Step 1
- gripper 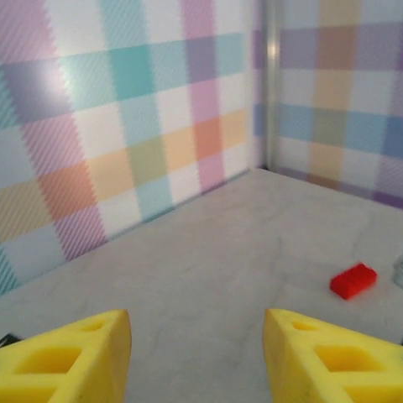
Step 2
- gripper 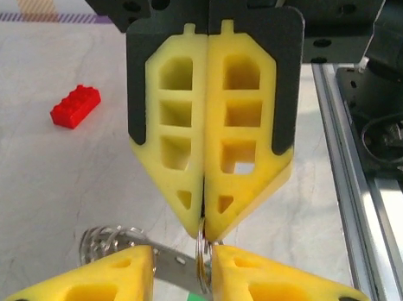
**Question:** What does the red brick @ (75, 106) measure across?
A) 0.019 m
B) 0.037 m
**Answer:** B)

